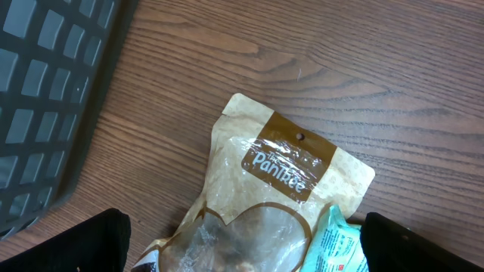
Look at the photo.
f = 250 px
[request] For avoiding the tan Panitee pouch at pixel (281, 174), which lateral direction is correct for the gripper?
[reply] left
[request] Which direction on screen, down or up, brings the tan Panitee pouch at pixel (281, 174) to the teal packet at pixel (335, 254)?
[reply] down
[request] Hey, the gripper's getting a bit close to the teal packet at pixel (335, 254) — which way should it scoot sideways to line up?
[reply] right
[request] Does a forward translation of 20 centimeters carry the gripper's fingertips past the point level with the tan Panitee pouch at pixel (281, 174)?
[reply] yes
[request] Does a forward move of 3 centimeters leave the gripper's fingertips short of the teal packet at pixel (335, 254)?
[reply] yes
